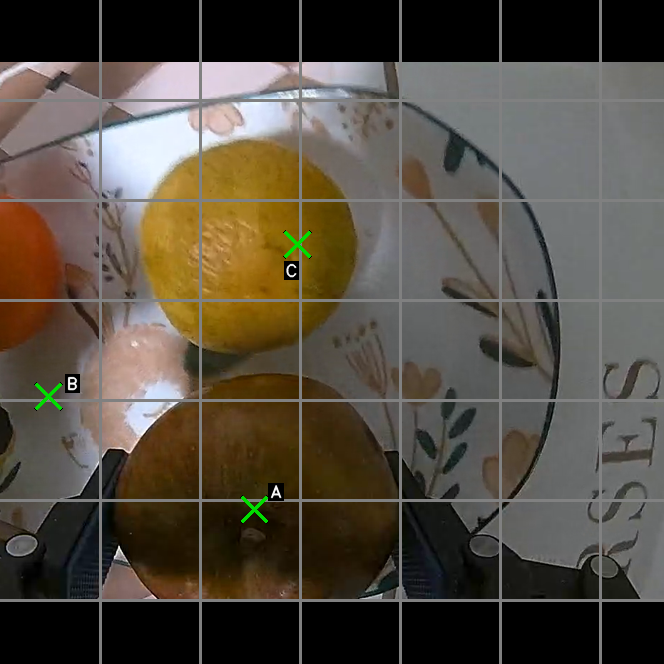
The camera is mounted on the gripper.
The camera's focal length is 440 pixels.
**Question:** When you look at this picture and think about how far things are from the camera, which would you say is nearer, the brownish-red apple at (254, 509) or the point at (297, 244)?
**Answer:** The brownish-red apple at (254, 509).

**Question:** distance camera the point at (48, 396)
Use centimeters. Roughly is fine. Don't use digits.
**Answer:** Fifteen centimetres.

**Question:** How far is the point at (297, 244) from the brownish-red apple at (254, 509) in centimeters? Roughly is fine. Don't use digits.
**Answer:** Six centimetres.

